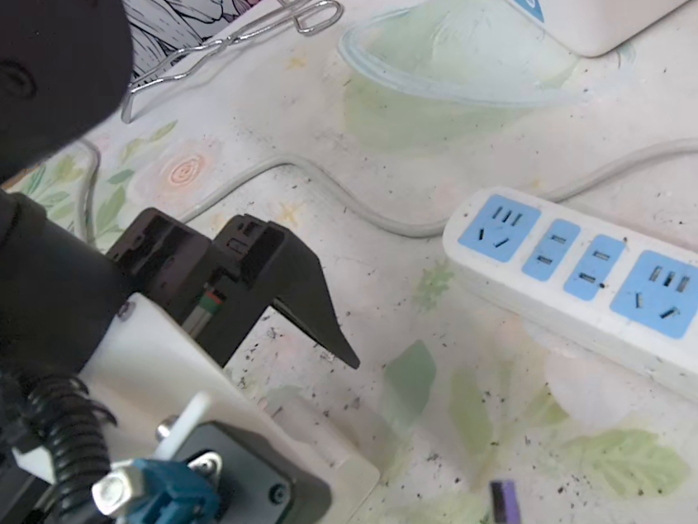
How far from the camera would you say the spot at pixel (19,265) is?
About 18.8 centimetres.

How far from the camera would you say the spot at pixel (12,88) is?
About 12.8 centimetres.

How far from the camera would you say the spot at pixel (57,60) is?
About 13.5 centimetres.

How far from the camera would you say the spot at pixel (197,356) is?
About 18.0 centimetres.

